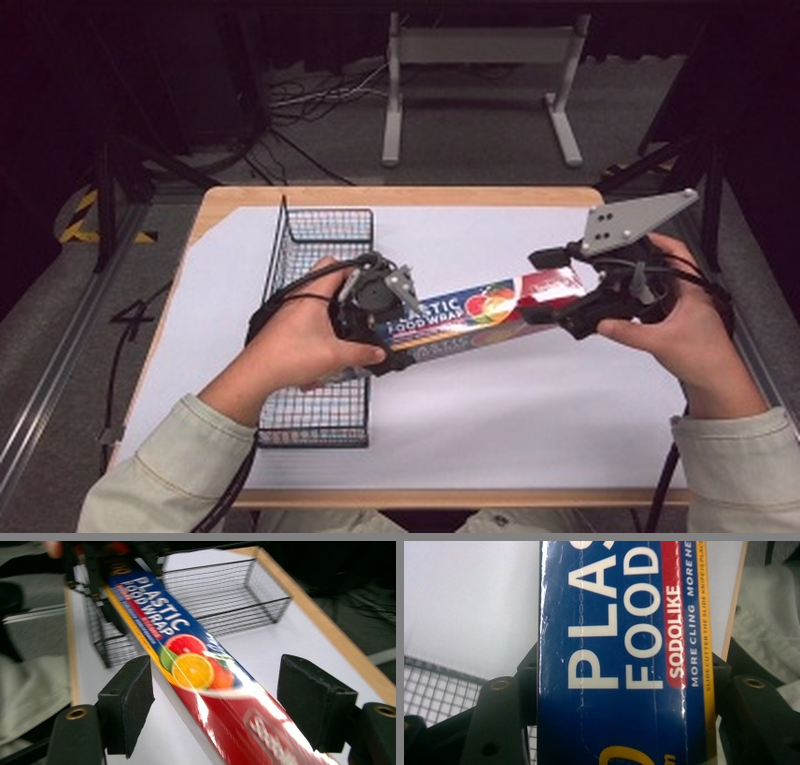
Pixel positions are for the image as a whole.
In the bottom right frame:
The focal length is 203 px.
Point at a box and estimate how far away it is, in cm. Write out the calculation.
Location: (623, 634)
Opposite edges: (537, 653), (711, 653)
Apparent size = 711 - 537 = 174 px
Actual size: about 6.4 cm
Depth = focal length * actual size / apparent size = 203 * 6.4 / 174 = 7.5 cm
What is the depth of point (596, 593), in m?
0.077
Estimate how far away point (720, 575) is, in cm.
26.1
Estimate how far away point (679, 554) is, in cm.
7.5
